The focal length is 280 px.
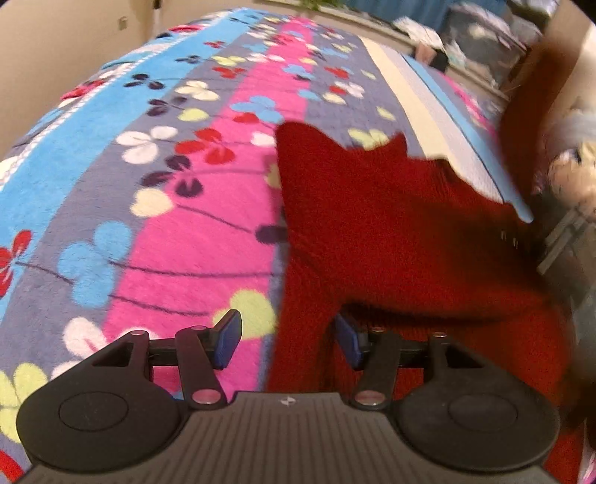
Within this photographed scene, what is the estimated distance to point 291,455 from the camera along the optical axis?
0.043 meters

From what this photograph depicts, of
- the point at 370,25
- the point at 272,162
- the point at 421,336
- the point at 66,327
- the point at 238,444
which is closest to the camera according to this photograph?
the point at 238,444

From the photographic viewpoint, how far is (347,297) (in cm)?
18.6

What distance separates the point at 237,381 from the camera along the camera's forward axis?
163mm

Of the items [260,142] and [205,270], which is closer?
[205,270]

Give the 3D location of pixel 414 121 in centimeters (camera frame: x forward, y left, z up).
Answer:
(48.3, -25.6, 26.2)

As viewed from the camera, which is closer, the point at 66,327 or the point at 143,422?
the point at 143,422

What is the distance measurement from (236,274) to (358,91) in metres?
0.482

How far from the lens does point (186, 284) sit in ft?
0.629

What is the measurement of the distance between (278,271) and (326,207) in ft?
0.216

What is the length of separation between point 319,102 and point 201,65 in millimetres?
233

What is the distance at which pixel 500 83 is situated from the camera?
1351mm

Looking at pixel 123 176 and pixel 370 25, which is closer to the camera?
pixel 123 176

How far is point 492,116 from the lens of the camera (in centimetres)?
88.9

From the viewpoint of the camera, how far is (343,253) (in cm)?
20.9

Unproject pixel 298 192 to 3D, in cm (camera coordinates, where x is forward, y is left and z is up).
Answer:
(22.7, -0.7, 4.8)

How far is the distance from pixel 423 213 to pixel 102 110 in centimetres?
42.7

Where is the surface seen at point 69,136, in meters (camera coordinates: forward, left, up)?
(0.239, 0.272, 0.139)

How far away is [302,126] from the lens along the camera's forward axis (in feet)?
0.845

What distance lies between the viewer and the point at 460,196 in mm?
326

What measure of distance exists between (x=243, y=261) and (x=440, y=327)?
17.6 centimetres

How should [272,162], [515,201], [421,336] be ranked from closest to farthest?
1. [421,336]
2. [272,162]
3. [515,201]

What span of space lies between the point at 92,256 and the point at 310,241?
17.4 centimetres
